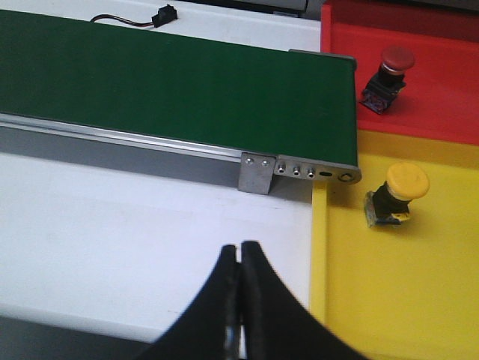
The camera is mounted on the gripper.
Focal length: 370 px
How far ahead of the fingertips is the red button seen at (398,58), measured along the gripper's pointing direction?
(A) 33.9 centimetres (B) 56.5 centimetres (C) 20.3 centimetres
A

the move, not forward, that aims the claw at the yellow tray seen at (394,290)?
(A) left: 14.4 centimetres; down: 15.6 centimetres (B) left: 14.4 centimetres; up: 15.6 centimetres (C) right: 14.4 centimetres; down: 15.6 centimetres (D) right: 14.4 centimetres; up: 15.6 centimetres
C

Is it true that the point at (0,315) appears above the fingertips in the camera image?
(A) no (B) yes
A

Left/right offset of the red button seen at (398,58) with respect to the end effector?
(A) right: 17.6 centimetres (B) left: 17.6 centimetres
A

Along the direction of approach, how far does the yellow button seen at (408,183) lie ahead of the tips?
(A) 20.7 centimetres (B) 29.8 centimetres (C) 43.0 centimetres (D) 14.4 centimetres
A

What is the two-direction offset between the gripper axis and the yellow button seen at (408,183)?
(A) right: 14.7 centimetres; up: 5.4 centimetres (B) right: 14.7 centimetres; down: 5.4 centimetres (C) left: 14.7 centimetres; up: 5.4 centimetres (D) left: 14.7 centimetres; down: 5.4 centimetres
B

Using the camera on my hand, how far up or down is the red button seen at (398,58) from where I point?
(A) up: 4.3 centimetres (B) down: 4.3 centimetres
A

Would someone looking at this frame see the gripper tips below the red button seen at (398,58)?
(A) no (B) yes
B

